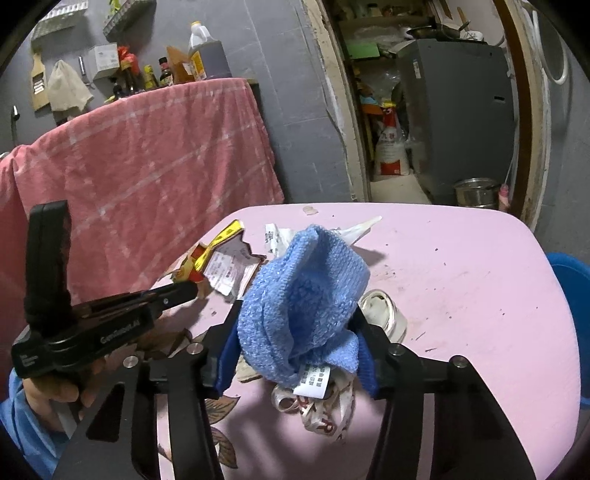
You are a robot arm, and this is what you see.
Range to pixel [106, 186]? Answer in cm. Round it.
The camera is 22cm from pixel [106, 186].
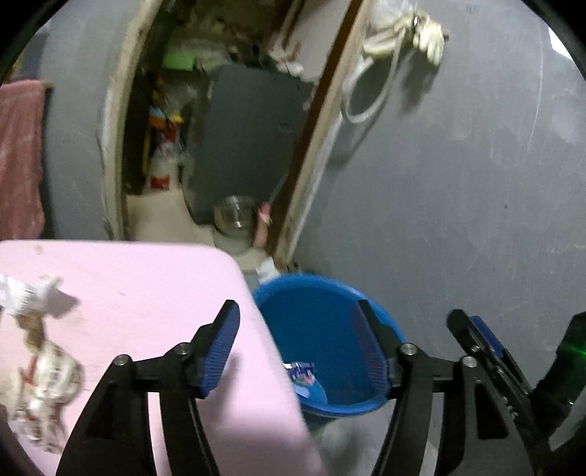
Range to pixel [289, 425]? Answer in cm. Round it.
The camera is 13cm from pixel [289, 425].
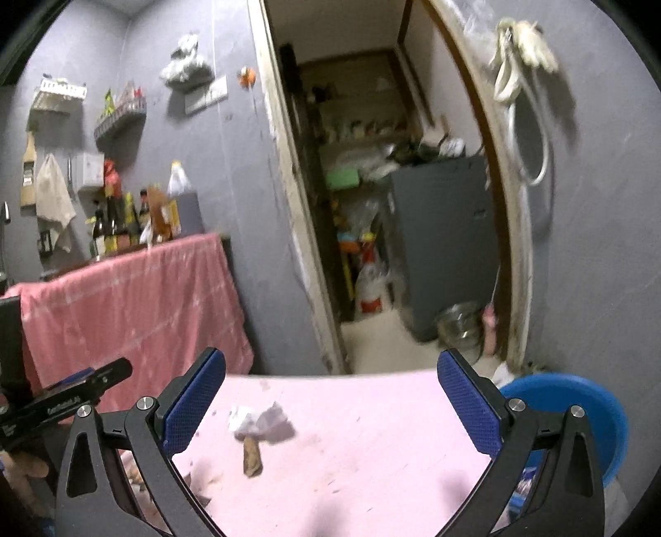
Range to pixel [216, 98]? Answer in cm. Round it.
The camera is 64cm from pixel [216, 98].
